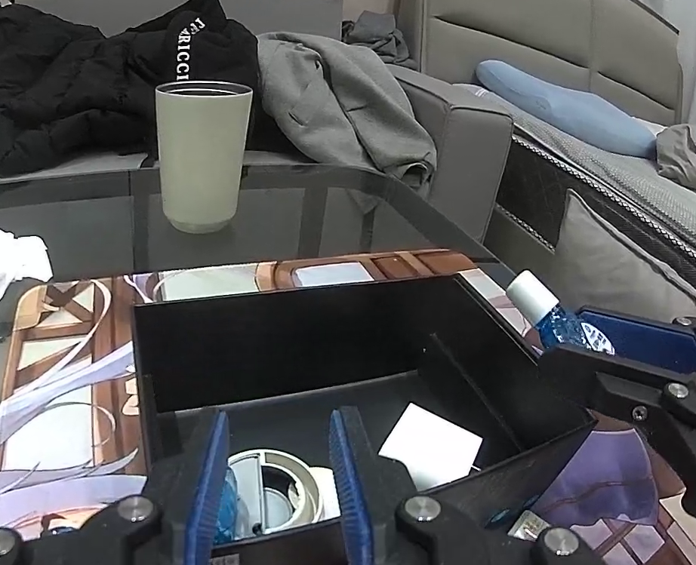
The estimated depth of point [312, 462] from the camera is 0.22 m.
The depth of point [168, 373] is 0.21 m.
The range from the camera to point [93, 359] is 0.25 m.
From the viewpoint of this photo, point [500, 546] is 0.07 m away.
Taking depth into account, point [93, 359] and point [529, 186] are 1.06 m apart.
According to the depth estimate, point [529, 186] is 1.07 m from the camera.
